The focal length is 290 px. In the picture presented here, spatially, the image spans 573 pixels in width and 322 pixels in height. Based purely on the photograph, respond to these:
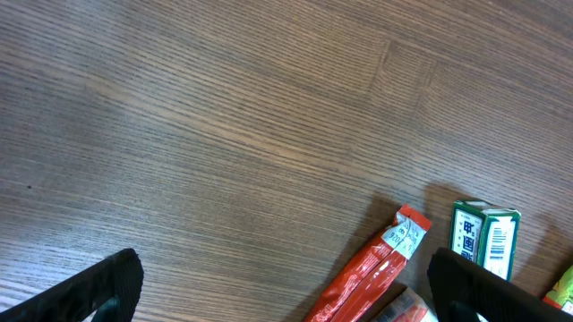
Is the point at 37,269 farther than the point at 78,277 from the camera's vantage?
Yes

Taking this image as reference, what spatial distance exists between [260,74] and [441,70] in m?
0.13

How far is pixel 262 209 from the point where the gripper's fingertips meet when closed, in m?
0.10

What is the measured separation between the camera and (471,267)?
7.7 centimetres

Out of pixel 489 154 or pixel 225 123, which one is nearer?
pixel 225 123

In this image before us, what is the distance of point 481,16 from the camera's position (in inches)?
7.83

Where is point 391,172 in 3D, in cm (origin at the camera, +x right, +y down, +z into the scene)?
(7.3, 0.7, 20.4)

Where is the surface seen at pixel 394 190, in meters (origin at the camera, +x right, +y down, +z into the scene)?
(0.076, 0.020, 0.206)

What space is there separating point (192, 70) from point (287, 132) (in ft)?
0.23

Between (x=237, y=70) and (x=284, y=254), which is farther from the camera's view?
(x=284, y=254)

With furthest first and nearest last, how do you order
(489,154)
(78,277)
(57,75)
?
1. (489,154)
2. (57,75)
3. (78,277)

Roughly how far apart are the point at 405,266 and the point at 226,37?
0.667 ft

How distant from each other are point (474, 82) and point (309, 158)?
131 millimetres

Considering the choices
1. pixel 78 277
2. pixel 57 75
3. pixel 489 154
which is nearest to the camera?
pixel 78 277

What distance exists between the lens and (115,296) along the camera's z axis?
81 mm

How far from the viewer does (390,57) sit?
0.19 meters

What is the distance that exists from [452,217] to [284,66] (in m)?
0.16

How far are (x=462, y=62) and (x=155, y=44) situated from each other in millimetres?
202

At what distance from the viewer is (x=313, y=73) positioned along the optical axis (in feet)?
0.61

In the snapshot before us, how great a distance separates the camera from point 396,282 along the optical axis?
217mm

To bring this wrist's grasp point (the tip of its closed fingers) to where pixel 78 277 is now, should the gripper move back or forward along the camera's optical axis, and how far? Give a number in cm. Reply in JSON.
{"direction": "back", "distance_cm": 2.4}

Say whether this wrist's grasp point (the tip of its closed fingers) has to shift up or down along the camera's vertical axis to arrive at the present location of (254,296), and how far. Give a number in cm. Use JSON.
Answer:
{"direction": "down", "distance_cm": 6.0}

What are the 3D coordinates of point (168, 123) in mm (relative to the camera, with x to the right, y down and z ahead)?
(-72, -23, 177)

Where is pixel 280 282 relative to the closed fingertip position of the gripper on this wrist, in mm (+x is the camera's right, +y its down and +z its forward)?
(-4, 50, 107)

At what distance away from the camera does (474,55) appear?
20.2cm

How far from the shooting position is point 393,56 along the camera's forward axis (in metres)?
0.19

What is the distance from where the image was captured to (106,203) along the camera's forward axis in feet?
0.58
